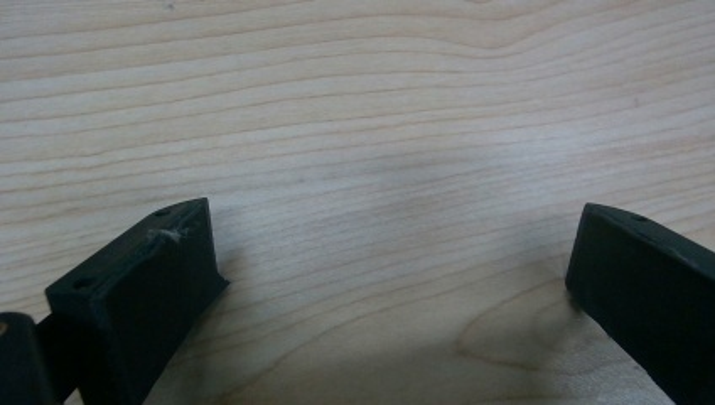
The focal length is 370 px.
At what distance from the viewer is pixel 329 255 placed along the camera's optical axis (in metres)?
0.104

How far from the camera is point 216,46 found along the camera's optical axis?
136mm

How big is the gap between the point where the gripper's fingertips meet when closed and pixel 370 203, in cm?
0.9

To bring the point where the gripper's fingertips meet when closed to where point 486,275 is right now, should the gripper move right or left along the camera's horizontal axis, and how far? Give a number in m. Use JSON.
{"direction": "right", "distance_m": 0.026}

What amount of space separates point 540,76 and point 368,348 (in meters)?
0.113

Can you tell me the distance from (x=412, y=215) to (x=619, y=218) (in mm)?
51

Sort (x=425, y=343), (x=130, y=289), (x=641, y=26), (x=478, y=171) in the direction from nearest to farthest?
(x=130, y=289)
(x=425, y=343)
(x=478, y=171)
(x=641, y=26)

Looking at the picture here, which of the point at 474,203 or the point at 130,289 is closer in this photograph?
the point at 130,289

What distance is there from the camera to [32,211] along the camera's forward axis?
0.108m

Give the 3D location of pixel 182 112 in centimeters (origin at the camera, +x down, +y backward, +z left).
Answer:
(-3.0, -12.3, 5.9)

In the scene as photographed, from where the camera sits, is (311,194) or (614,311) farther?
(311,194)

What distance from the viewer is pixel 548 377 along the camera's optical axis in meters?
0.093

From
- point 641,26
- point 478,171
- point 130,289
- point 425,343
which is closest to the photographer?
point 130,289

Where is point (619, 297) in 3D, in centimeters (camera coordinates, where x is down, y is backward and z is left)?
(2.0, -7.4, -5.4)

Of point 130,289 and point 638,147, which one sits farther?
point 638,147

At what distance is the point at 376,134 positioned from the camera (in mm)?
121

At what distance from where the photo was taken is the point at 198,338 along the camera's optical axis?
95 mm

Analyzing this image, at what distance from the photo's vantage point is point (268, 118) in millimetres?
123

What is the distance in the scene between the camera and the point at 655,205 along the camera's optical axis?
0.369ft

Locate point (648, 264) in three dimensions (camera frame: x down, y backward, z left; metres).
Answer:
(0.011, -0.067, -0.054)

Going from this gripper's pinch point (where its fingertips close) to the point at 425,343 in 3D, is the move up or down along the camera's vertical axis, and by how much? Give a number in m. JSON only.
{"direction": "down", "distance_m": 0.030}

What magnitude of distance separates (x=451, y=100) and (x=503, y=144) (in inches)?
0.93

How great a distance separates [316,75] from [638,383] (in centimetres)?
13.3

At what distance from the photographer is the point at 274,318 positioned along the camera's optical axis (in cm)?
9.7

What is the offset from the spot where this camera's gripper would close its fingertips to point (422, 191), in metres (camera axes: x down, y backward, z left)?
(-0.010, 0.000, -0.010)
